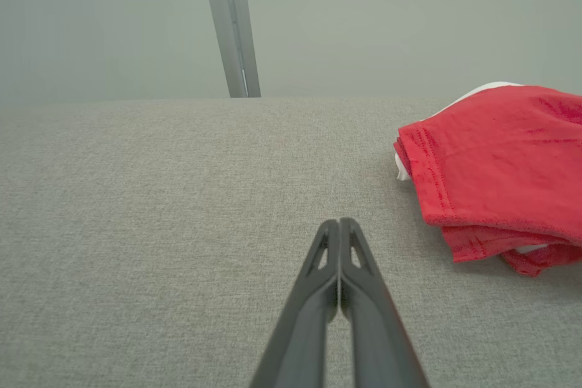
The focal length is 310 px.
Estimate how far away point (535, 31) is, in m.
0.61
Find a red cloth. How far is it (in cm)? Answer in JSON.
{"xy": [541, 164], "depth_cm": 17.9}
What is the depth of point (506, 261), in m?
0.20
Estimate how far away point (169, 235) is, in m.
0.21
